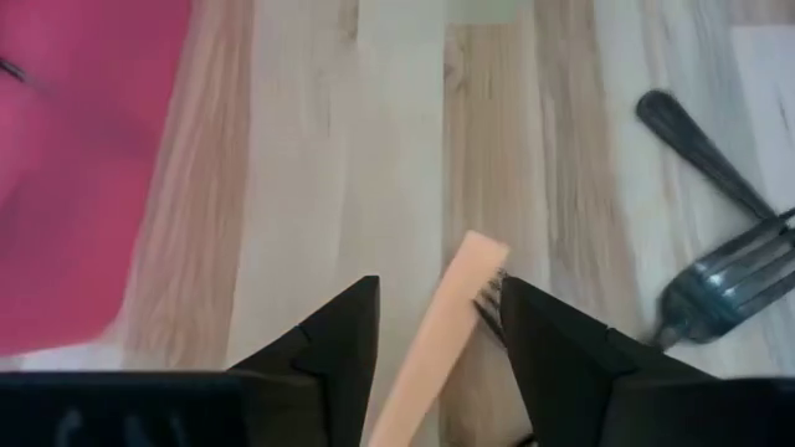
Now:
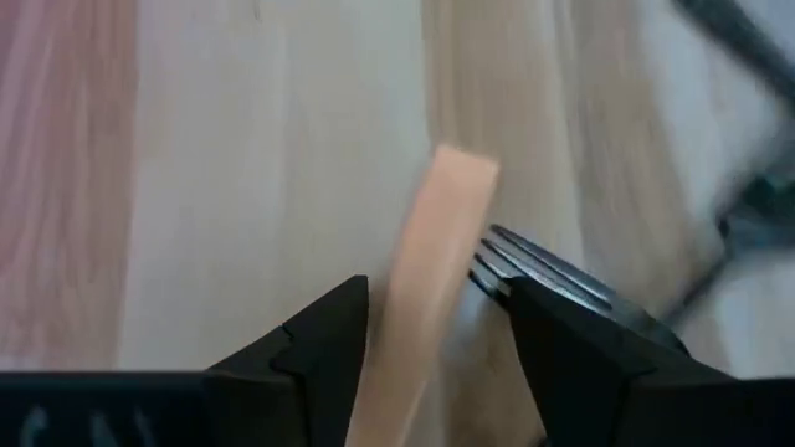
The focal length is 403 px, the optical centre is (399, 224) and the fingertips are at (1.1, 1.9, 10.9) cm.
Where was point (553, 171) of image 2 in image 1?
[533, 247]
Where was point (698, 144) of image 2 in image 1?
[652, 234]
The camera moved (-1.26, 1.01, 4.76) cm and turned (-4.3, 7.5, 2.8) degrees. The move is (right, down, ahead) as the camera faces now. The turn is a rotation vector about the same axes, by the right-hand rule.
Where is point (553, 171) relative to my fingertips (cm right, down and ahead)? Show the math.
In image 1: (533, 247)
Lens distortion: small
Without the rotation = (533, 247) rotated by (4.3, -7.5, -2.8) degrees = (477, 211)
Disparity in x = 477 − 553 = -76 px
Pixels from centre = 477 − 399 = 78 px
Depth = (focal length × move right − pixels from centre × move ahead) / disparity = (403 × (-1.26) − 78 × 4.76) / (-76) = (-507.78 − 371.28) / (-76) = -879.06 / (-76) = 11.6 cm
Right of the camera = (x − centre x) × depth / focal length = (553 − 399) × 11.6 / 403 = 4.4 cm
Down from the camera = (y − centre y) × depth / focal length = (171 − 224) × 11.6 / 403 = -1.5 cm
From the fingertips = (right, down, depth) − fingertips = (4.4, -1.5, 11.6) − (1.1, 1.9, 10.9) = (3.3, -3.4, 0.7) cm
Would closing now pinch that exact spot? no
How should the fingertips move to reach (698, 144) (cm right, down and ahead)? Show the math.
In image 1: (652, 234)
Lens distortion: small
Without the rotation = (652, 234) rotated by (4.3, -7.5, -2.8) degrees = (584, 194)
Disparity in x = 584 − 698 = -114 px
Pixels from centre = 584 − 399 = 185 px
Depth = (focal length × move right − pixels from centre × move ahead) / disparity = (403 × (-1.26) − 185 × 4.76) / (-114) = (-507.78 − 880.6) / (-114) = -1388.38 / (-114) = 12.2 cm
Right of the camera = (x − centre x) × depth / focal length = (698 − 399) × 12.2 / 403 = 9.1 cm
Down from the camera = (y − centre y) × depth / focal length = (144 − 224) × 12.2 / 403 = -2.4 cm
From the fingertips = (right, down, depth) − fingertips = (9.1, -2.4, 12.2) − (1.1, 1.9, 10.9) = (8.0, -4.3, 1.3) cm
Would closing now pinch that exact spot? no
